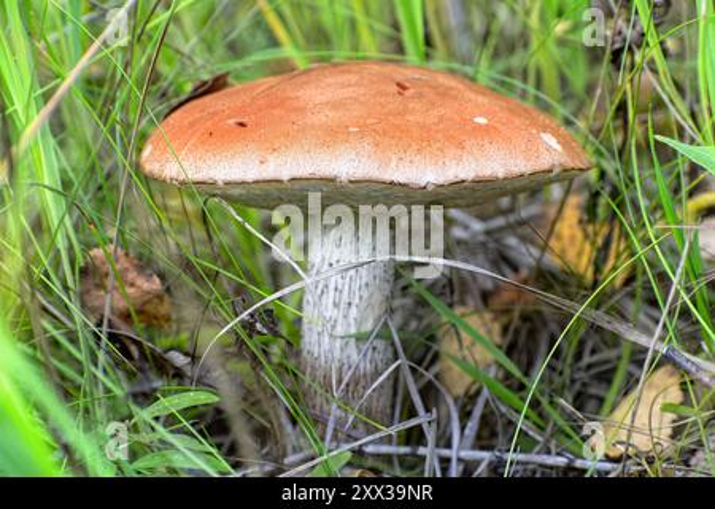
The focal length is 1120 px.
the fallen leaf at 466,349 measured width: 0.9 inches
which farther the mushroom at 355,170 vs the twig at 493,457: the twig
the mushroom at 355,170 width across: 4.8 inches
